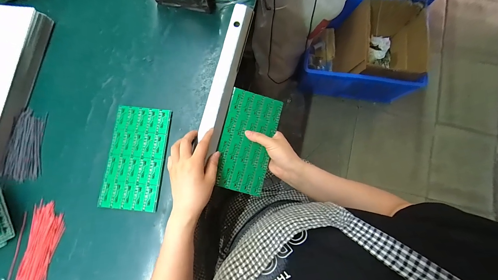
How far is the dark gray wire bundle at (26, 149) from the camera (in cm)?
40.7
